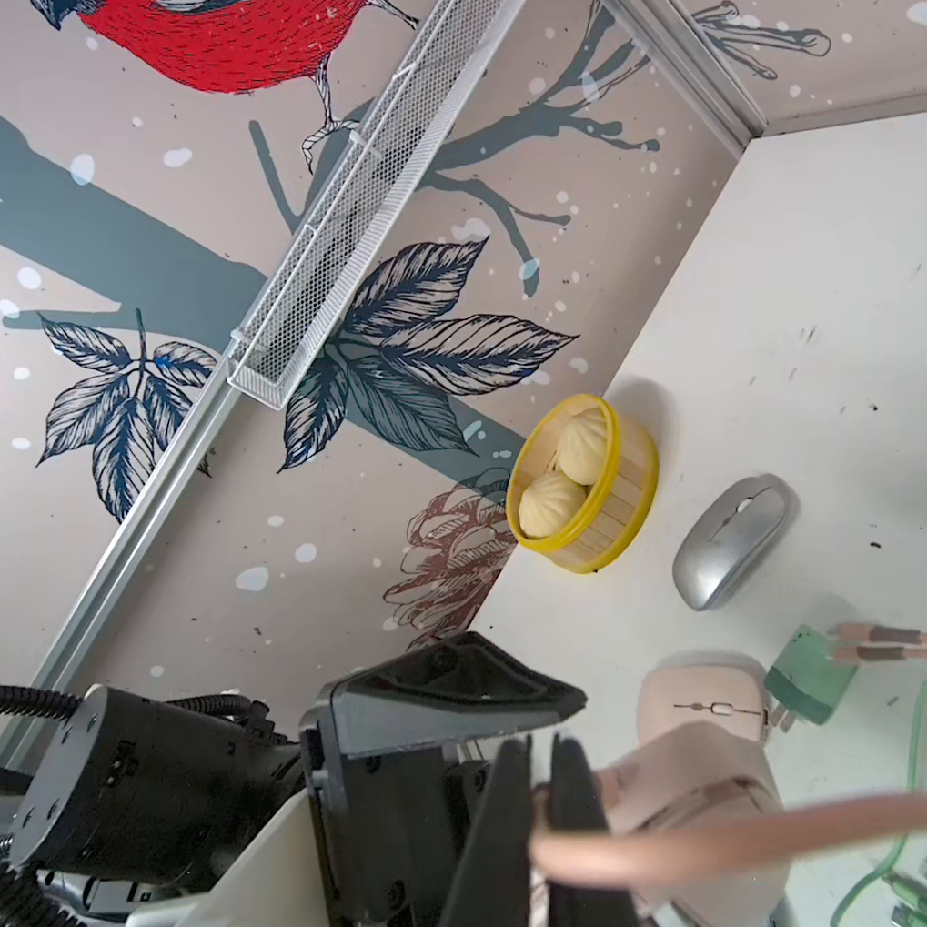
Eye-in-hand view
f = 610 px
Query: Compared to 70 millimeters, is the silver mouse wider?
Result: Nope
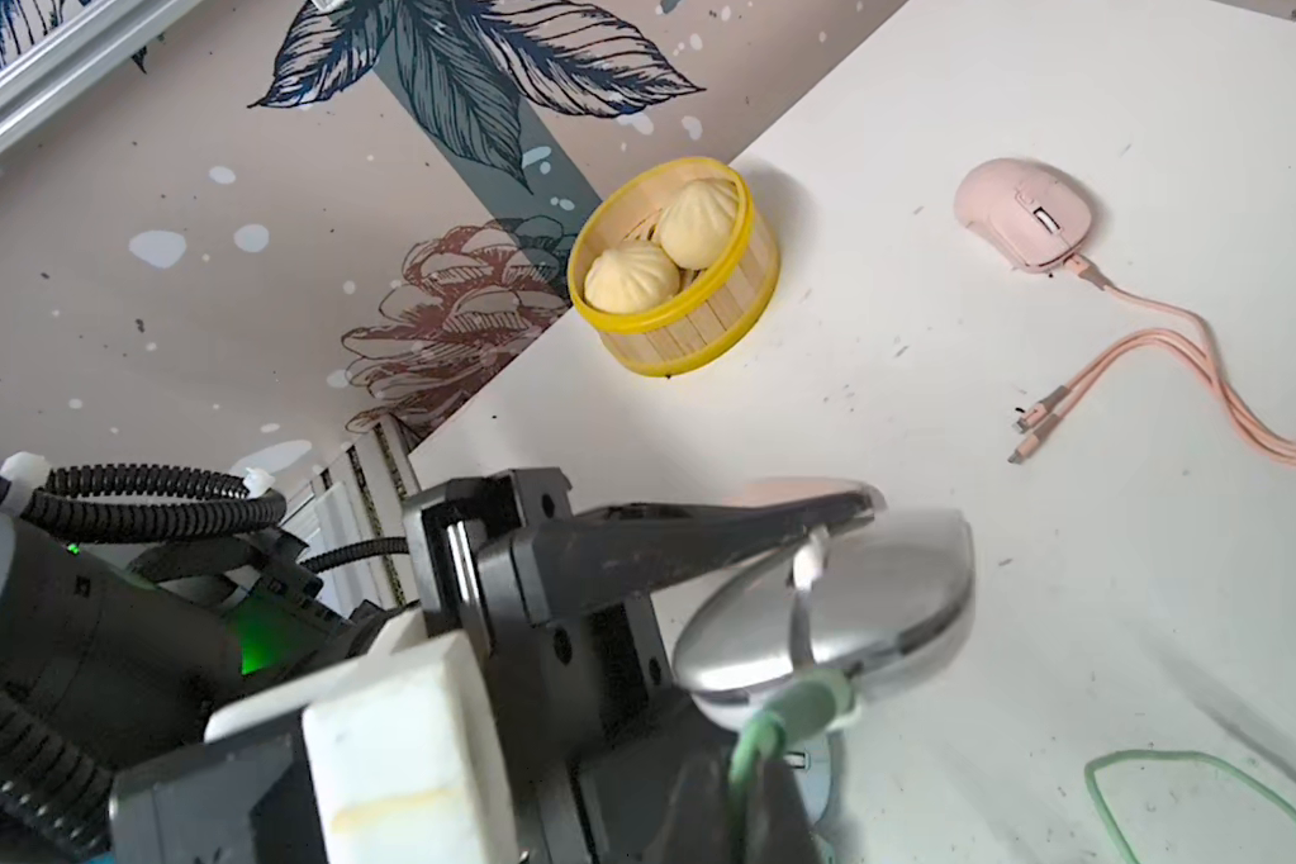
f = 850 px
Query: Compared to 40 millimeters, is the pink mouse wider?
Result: Yep
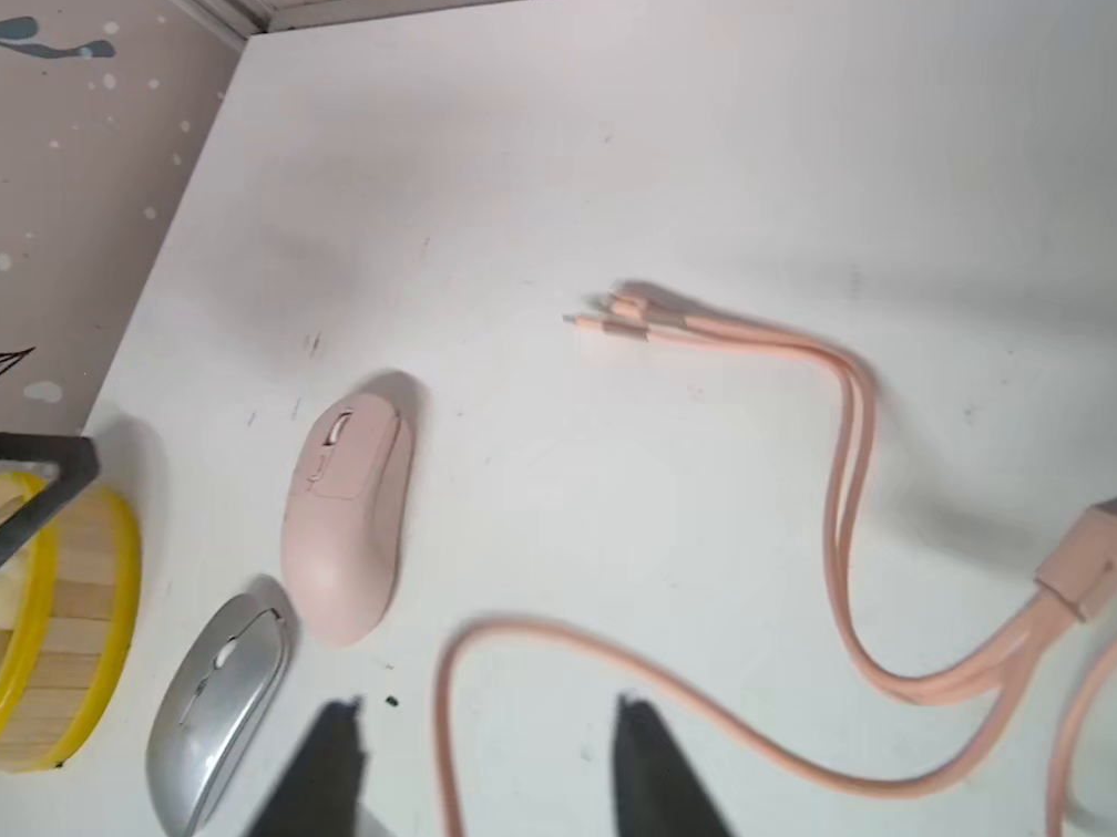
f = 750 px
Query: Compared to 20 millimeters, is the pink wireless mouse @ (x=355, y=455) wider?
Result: Yep
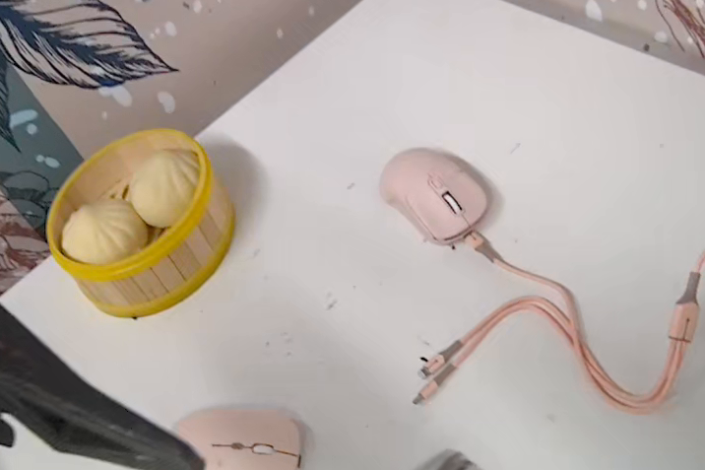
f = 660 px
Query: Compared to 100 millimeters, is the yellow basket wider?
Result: Yep
